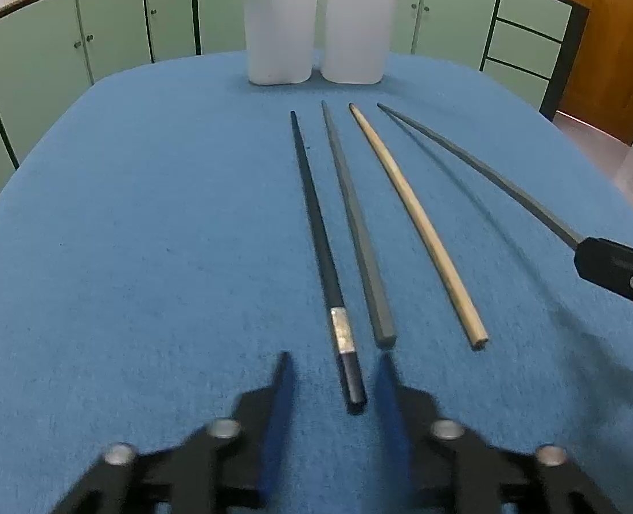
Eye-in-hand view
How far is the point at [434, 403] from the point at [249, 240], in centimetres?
11.3 cm

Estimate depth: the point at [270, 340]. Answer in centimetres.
13.1 cm or so.

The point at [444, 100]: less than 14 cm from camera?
no

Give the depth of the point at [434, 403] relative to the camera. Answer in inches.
It's roughly 3.5 in from the lens.

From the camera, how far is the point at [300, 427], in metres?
0.108 m.

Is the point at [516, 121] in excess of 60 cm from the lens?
no

